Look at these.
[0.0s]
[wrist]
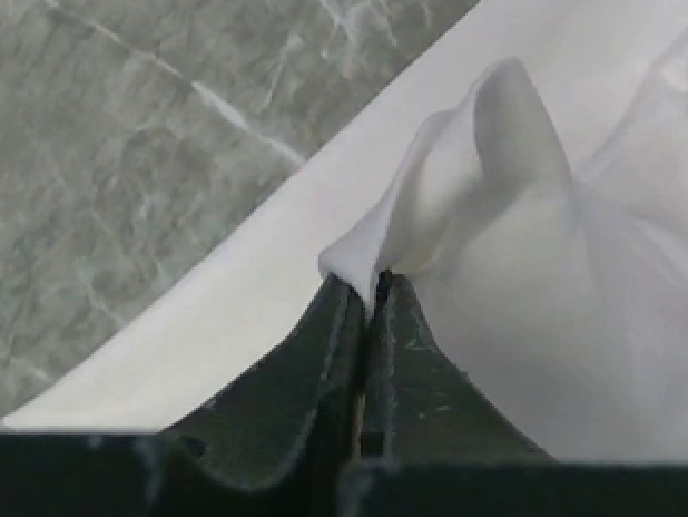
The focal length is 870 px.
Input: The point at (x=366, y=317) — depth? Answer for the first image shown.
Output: 12.5 cm
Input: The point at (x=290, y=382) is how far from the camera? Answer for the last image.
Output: 9.7 cm
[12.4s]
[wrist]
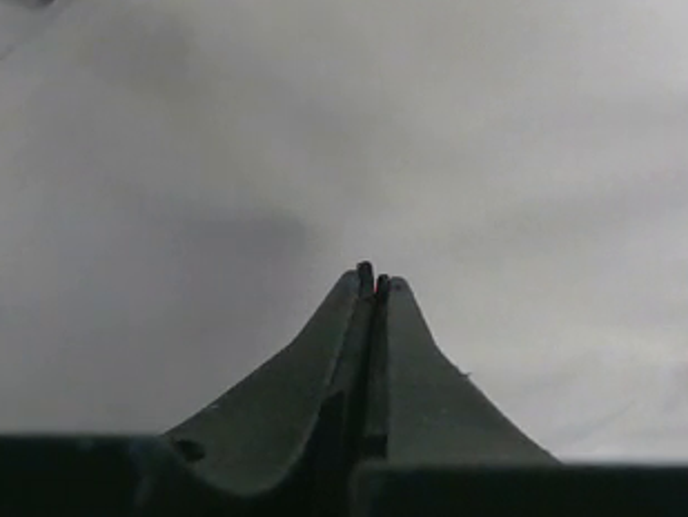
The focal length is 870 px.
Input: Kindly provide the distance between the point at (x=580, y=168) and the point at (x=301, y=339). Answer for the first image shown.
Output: 22.2 cm
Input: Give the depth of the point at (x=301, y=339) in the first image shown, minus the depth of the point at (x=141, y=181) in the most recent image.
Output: -7.7 cm
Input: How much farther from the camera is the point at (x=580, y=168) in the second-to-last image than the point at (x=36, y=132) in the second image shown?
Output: 13.5 cm
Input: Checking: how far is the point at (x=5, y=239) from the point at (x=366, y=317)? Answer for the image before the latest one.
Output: 28.0 cm
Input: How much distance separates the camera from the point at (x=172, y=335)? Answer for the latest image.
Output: 20.6 cm
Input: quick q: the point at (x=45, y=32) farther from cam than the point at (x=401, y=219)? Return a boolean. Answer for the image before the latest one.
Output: true
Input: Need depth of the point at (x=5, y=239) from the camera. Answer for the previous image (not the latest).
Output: 36.7 cm
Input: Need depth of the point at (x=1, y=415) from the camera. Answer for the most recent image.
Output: 19.4 cm
